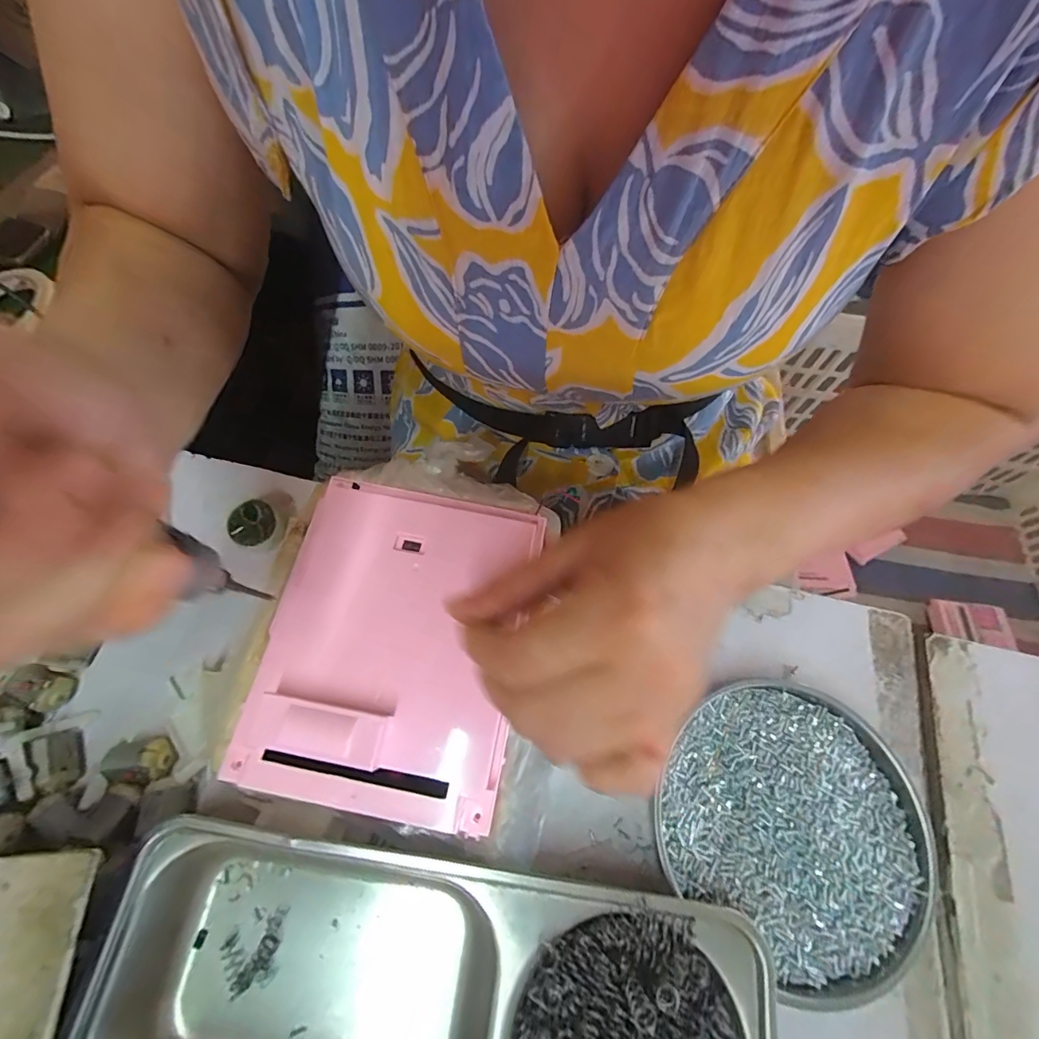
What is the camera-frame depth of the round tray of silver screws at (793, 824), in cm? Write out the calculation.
Edge pixels: (797, 686), (797, 1009)
Real size across the line of sight ≈ 17.0 cm
Size in the image = 1009 - 686 = 323 px
Focal length ≈ 460 px
Depth = focal length * real size / size in the image = 460 * 17.0 / 323 = 24.2 cm
